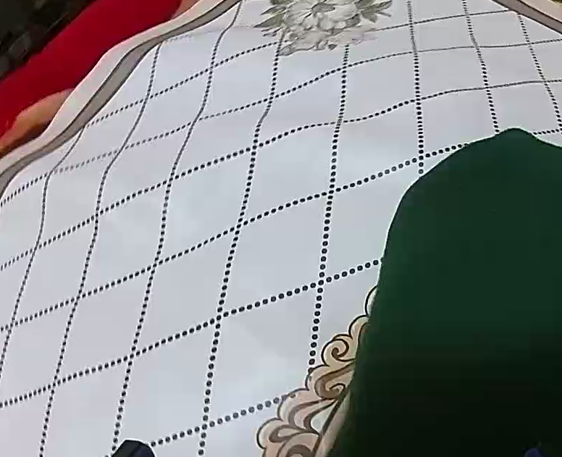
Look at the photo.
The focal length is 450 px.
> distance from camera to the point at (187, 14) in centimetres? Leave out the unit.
41.8
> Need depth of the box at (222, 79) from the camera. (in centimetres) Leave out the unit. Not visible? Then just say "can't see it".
can't see it
